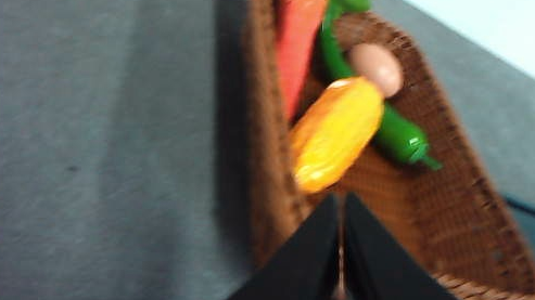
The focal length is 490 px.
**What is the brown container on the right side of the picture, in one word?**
Basket

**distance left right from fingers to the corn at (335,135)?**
0.4 centimeters to the left.

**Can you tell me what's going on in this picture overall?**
A brown woven basket sits on a dark grey surface, holding several colourful items that look like vegetables or fruit, in red, green, yellow-orange and pale brown. Dark gripper fingers reach in from the bottom edge, and the picture is rather blurry.

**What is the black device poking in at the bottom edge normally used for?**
Grasping and picking up objects

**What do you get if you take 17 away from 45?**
28

